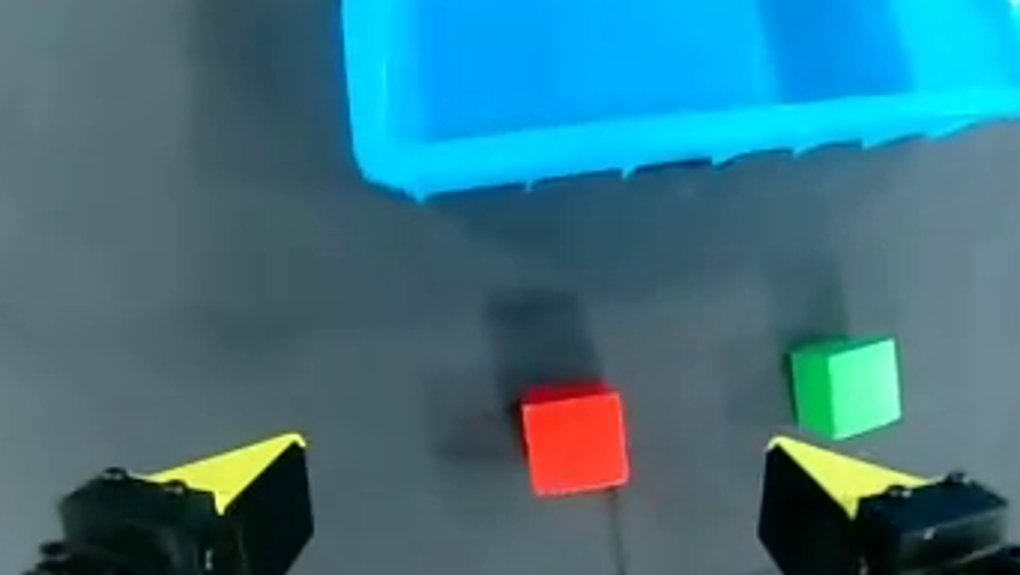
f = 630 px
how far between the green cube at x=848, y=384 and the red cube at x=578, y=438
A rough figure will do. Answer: 92mm.
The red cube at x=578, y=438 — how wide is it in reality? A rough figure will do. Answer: 31mm.
